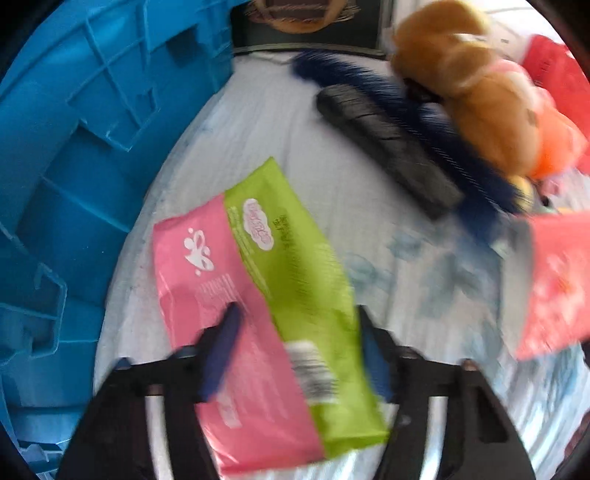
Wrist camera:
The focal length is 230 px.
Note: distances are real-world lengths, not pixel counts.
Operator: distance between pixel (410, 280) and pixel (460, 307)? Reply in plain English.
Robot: Around 55 mm.
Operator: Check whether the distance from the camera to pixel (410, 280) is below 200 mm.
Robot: Yes.
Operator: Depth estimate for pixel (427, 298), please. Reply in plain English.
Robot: That's 150 mm.
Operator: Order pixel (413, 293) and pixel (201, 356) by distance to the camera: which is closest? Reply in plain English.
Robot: Closer: pixel (201, 356)
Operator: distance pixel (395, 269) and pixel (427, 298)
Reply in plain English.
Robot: Estimated: 37 mm.
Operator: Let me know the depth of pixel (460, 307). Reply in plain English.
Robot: It's 144 mm away.
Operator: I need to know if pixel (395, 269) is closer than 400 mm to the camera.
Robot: Yes.
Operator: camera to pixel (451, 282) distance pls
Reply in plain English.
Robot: Somewhere near 152 mm.
